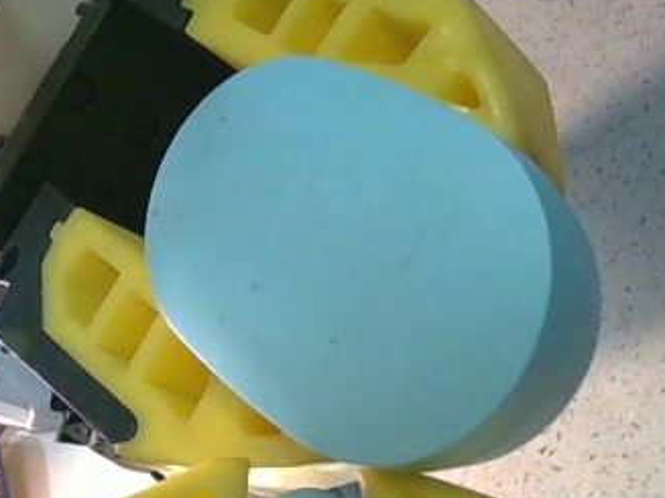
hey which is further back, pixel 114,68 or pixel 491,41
pixel 114,68
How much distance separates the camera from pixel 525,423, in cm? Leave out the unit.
8.4
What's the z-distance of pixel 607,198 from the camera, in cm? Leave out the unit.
41.9
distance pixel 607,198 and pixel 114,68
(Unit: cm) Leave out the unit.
33.2
